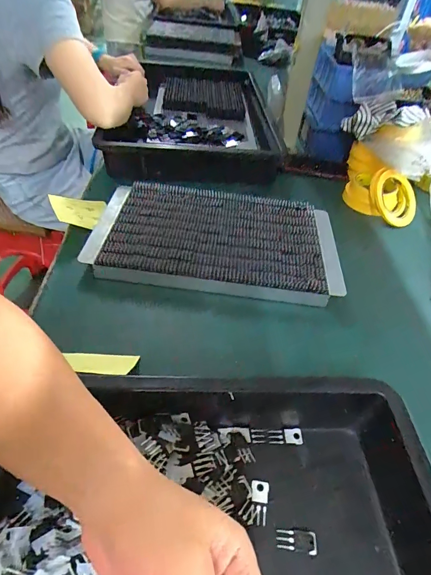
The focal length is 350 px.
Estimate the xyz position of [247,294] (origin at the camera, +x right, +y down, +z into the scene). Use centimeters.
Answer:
(4.5, 0.9, 49.9)

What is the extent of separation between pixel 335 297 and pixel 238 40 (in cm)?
158.9

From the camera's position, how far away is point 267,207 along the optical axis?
0.626 m

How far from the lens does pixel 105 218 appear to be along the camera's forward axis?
22.77 inches

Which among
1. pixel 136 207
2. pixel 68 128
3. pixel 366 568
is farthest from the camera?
pixel 68 128

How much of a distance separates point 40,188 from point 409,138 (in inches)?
33.67

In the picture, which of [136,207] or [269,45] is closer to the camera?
[136,207]

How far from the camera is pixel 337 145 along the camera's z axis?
0.817 meters

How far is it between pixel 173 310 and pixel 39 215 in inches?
24.88

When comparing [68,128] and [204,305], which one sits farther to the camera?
[68,128]

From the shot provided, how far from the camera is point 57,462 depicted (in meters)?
0.221

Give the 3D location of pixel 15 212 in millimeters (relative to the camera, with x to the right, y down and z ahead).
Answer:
(-533, -198, 941)

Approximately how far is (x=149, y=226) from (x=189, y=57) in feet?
3.907

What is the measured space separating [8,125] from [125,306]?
59.8 centimetres

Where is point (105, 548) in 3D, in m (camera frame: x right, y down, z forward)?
(-0.061, 0.143, 0.195)

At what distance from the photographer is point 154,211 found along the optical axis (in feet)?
1.924

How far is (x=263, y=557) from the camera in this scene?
0.960 ft

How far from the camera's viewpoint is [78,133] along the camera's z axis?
1.024 m

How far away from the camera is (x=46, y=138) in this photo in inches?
34.72

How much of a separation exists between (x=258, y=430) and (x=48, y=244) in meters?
0.861

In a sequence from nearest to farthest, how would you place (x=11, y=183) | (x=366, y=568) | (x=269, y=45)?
(x=366, y=568)
(x=11, y=183)
(x=269, y=45)

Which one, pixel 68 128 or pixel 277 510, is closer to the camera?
pixel 277 510

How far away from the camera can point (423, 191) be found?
0.772 meters
